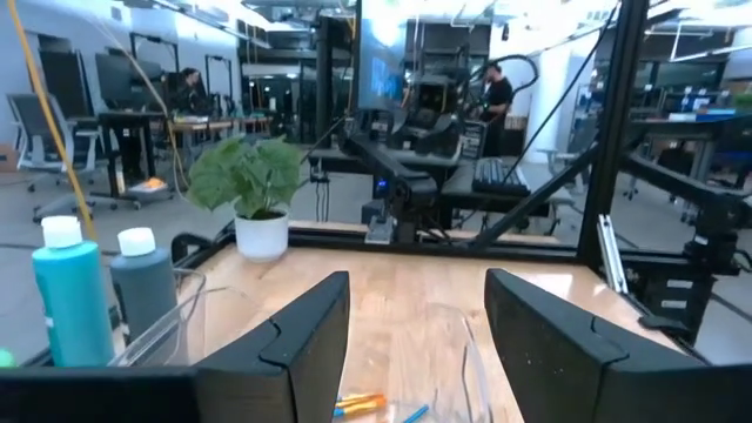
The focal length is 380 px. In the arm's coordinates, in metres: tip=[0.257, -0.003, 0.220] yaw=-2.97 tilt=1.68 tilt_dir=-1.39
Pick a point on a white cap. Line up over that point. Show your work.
White cap: pixel (61, 227)
Going straight down, the gripper lands: below the picture
Error right in the picture ≈ -0.305 m
Error up in the picture ≈ 0.235 m
Picture right, in the arm's axes = (cos(yaw), sin(yaw)) = (cos(-2.97), sin(-2.97)) = (-0.985, -0.171)
Picture up, in the arm's axes = (-sin(yaw), cos(yaw)) = (0.171, -0.985)
Move = error right · picture right + error up · picture up = -0.305 · (-0.985, -0.171) + 0.235 · (0.171, -0.985) = (0.341, -0.179) m
Target = tip + move = (0.257, -0.003) + (0.341, -0.179) = (0.598, -0.182) m
Length of the move = √(0.341² + (-0.179)²) = 0.385 m
Lined up already (within 0.02 m)? 0.385 ≥ 0.02, so no
